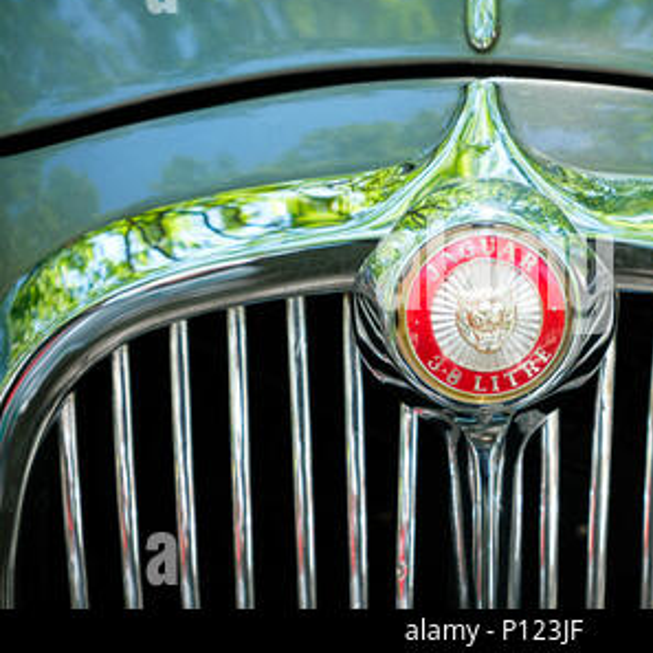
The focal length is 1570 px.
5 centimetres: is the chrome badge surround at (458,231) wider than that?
Yes.

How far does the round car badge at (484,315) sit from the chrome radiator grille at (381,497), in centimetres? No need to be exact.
11

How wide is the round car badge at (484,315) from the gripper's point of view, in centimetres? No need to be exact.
6

